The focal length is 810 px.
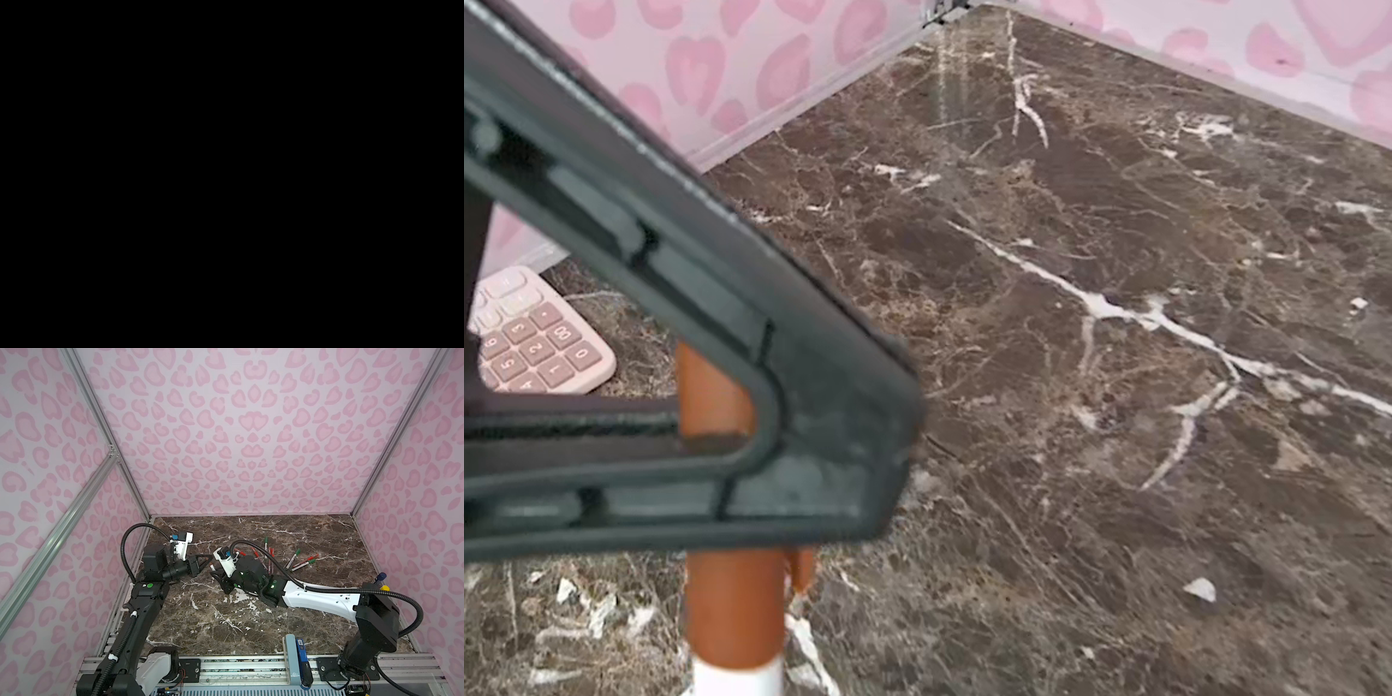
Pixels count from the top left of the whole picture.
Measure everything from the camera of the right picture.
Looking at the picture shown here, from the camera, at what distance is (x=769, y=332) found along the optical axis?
0.075 meters

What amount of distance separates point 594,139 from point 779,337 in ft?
0.080

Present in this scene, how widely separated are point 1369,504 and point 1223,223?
0.163 m

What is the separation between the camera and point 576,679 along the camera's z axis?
1.049 feet

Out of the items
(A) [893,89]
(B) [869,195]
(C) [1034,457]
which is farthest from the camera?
(A) [893,89]

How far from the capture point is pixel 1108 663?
0.335 metres

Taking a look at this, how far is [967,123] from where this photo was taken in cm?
55.7

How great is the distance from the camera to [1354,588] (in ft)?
1.173

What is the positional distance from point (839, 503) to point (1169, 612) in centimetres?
29.7

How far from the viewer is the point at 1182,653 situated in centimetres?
33.9

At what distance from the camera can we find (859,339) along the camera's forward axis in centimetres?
7.8

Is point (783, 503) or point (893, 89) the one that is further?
point (893, 89)

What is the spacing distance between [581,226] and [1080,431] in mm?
348

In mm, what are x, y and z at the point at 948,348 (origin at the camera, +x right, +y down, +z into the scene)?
(6, 0, 433)

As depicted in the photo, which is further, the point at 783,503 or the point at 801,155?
the point at 801,155

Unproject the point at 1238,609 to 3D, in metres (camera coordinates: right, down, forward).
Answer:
(0.110, 0.090, 0.351)

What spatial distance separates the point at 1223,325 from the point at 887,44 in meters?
0.404

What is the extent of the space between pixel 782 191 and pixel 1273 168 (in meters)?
0.284

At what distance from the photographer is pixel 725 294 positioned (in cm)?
7.4

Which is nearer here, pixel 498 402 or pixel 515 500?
pixel 515 500

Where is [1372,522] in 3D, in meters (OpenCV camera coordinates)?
(0.166, 0.062, 0.376)

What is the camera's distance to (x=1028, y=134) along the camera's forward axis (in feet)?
1.794

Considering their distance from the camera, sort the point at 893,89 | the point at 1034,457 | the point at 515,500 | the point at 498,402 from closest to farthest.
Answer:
the point at 515,500, the point at 498,402, the point at 1034,457, the point at 893,89
